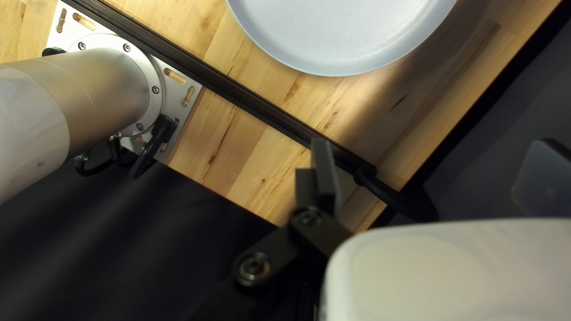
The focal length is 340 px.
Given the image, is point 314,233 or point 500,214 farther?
point 500,214

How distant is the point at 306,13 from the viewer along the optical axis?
364mm

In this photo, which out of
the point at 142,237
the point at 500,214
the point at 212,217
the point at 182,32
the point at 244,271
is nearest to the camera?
the point at 244,271

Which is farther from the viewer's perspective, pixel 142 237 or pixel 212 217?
pixel 212 217

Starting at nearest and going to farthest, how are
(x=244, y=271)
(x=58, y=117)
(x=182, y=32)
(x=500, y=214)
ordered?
(x=244, y=271) < (x=58, y=117) < (x=500, y=214) < (x=182, y=32)

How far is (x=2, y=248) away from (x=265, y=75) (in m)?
0.359

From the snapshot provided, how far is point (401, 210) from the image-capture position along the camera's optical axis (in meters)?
0.380

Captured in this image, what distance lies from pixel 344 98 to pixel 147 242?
30.9 centimetres

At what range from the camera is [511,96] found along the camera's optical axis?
376mm

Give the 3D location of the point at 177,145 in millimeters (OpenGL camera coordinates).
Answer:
(-143, 20, -449)

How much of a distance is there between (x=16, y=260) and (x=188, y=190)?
8.01 inches

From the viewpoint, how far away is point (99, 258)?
1.333 feet

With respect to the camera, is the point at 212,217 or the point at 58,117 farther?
the point at 212,217

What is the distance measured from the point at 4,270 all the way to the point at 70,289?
7.1 cm

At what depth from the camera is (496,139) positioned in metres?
0.381

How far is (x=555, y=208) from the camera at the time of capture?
0.412 ft

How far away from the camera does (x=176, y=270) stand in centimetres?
42.4

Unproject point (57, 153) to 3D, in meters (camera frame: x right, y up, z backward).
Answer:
(-0.187, 0.006, -0.277)

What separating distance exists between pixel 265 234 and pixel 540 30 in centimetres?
40.9

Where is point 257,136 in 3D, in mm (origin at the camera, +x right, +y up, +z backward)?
(-35, 31, -431)

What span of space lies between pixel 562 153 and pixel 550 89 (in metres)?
0.294

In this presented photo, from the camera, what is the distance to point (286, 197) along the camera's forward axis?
1.514ft

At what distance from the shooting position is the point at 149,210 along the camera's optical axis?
18.43 inches
